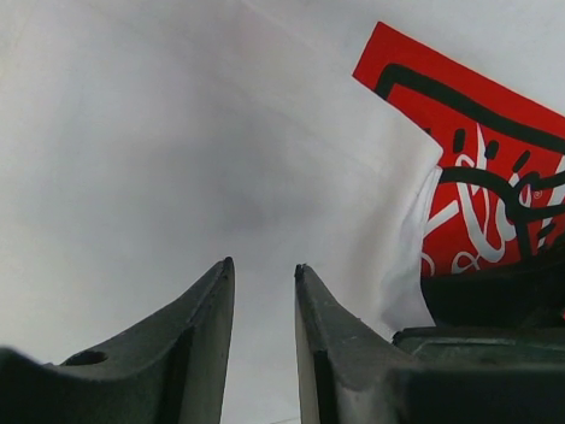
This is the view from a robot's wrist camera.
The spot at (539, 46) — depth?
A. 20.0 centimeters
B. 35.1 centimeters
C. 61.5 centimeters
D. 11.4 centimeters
A.
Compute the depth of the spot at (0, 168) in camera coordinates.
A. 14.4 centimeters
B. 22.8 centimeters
A.
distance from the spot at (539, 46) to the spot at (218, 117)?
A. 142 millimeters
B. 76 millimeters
A.
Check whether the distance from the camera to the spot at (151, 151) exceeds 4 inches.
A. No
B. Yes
B.
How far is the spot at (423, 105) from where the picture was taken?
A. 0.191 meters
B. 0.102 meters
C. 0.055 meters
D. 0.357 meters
A.
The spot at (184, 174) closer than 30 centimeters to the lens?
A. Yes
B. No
A.
